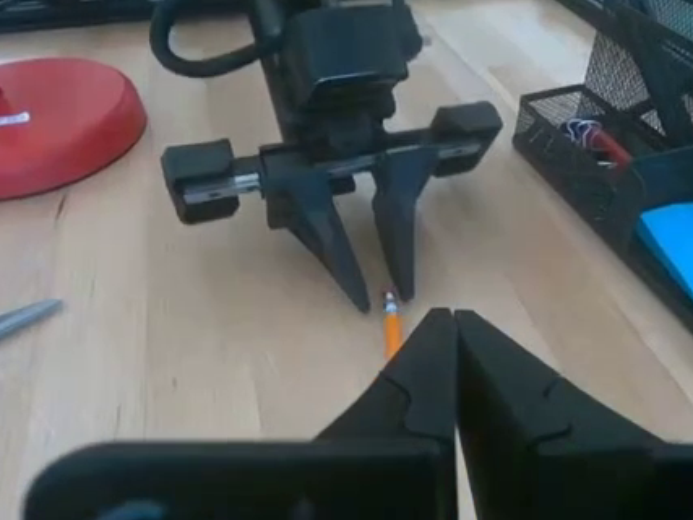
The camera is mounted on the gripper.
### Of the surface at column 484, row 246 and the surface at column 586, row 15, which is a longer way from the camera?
surface at column 586, row 15

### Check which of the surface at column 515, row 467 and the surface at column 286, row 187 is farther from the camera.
surface at column 286, row 187

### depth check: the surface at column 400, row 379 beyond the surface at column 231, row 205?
No

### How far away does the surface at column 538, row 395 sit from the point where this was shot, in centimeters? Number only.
6.6

